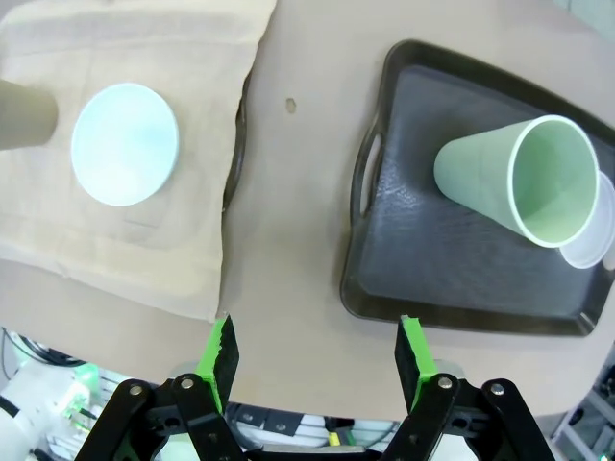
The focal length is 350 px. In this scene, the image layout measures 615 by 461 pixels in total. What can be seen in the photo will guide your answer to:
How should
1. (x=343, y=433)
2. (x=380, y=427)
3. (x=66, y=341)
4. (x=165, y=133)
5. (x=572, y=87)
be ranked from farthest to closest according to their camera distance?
(x=380, y=427)
(x=343, y=433)
(x=66, y=341)
(x=572, y=87)
(x=165, y=133)

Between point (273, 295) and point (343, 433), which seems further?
point (343, 433)

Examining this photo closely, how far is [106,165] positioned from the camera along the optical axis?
0.282 metres

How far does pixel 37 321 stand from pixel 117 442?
0.452m

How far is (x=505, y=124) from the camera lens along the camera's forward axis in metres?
0.334

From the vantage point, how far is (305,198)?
35.1 cm

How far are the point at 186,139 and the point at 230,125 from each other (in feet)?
0.166

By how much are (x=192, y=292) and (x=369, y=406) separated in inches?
10.40

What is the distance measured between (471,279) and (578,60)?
1.085 ft

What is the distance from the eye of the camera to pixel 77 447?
58.3 centimetres

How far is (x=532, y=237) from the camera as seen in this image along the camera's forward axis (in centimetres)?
19.4

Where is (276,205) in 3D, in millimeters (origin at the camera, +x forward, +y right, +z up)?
(352, -37, 33)

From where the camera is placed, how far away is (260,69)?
321 millimetres

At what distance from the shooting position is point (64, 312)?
0.374 metres

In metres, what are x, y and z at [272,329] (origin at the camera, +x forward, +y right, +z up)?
(0.383, -0.045, -0.104)

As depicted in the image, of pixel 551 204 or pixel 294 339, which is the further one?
pixel 294 339

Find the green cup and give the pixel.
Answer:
(523,178)

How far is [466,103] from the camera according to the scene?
328 millimetres
